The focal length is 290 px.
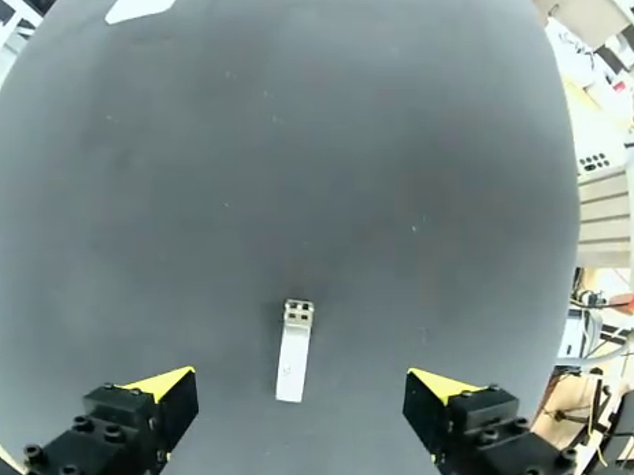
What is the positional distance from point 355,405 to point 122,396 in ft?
0.410

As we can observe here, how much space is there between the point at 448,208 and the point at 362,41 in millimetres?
131

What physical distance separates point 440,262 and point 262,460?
0.161 meters

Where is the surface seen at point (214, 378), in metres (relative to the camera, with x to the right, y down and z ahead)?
(-0.058, 0.079, 0.141)

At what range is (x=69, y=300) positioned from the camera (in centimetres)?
14.1

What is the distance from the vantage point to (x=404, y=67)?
0.555ft

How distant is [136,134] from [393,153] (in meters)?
0.165

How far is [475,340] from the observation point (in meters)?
0.150

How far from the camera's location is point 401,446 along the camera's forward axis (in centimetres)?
13.9

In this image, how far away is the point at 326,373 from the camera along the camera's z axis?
0.144 m

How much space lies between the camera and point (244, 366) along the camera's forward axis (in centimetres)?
14.3

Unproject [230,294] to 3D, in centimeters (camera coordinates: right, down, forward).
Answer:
(-4.6, 3.0, 14.8)

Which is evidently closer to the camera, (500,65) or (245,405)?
(245,405)

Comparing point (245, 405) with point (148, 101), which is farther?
point (148, 101)

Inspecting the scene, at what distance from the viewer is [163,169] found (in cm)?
15.5

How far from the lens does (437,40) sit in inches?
6.88

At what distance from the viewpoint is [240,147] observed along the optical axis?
0.518 ft

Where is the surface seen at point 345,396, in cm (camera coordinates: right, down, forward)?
(1.7, 8.8, 14.3)

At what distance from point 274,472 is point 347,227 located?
0.516 ft

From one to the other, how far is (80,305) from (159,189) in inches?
3.89

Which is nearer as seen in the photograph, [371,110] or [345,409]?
[345,409]
